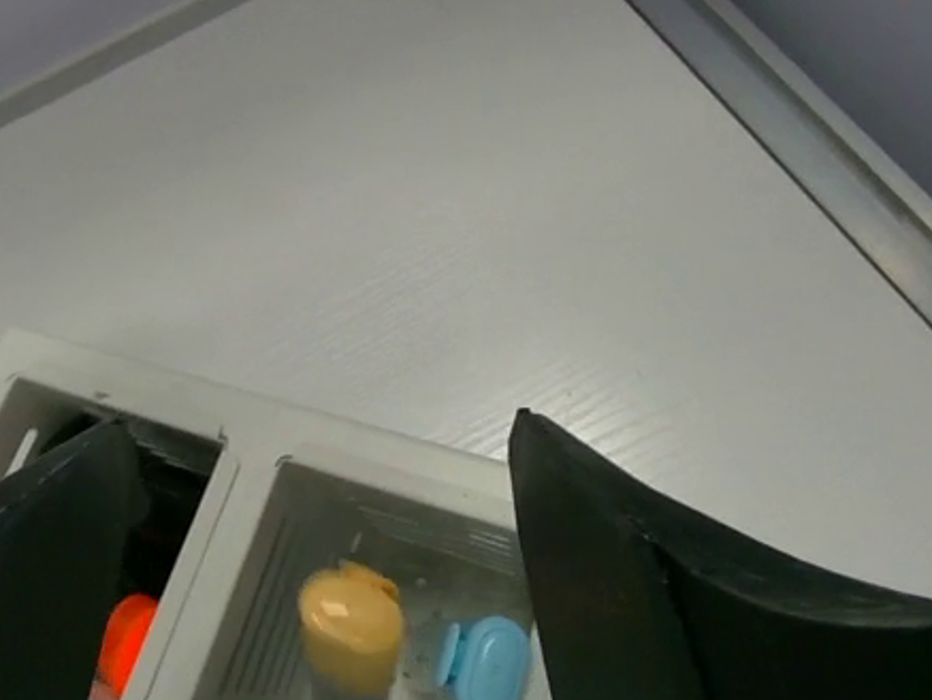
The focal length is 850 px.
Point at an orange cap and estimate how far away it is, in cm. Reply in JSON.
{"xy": [129, 622], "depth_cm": 22.5}
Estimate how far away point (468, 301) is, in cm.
38.1
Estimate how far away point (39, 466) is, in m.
0.119
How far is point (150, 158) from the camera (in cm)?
45.5
